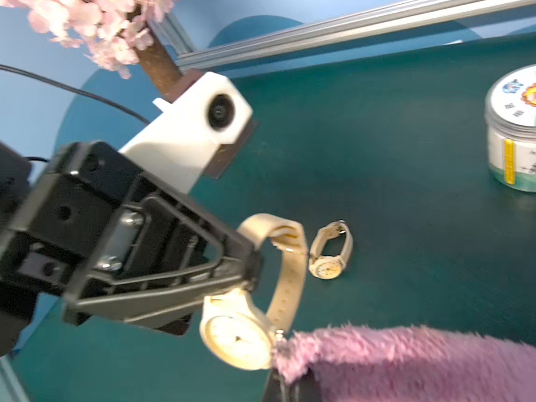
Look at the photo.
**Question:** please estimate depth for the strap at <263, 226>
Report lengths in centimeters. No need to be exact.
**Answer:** I'd estimate 14 cm.

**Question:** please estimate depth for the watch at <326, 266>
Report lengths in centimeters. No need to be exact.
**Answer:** I'd estimate 37 cm.

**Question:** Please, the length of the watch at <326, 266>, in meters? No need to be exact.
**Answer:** Approximately 0.08 m.

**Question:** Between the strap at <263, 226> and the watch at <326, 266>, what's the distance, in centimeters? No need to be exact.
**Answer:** The distance is about 25 cm.

